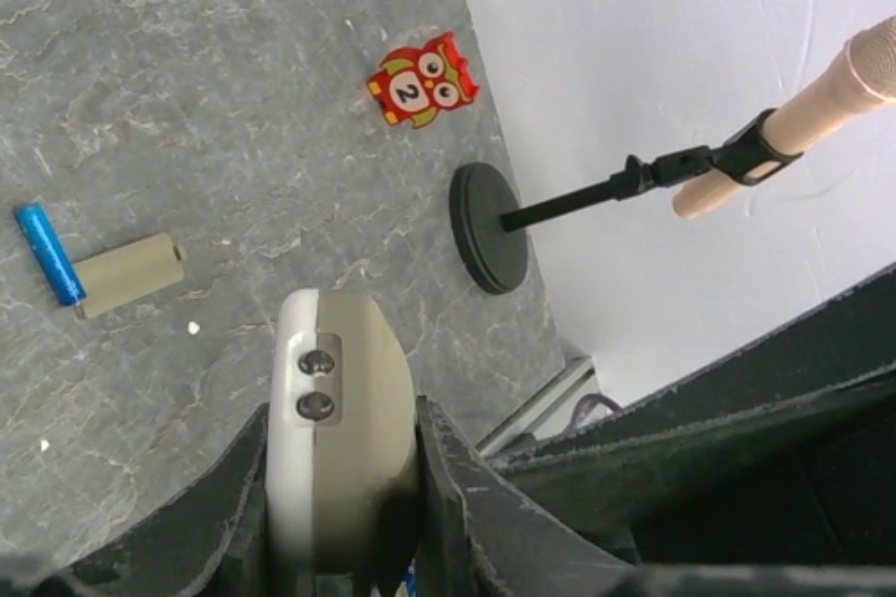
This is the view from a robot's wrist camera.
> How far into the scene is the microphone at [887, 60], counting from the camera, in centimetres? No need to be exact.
Around 45 cm
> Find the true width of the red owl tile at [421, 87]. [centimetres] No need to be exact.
Around 7 cm
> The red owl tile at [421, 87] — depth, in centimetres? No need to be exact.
Around 54 cm
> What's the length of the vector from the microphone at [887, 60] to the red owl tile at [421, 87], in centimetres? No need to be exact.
Around 28 cm
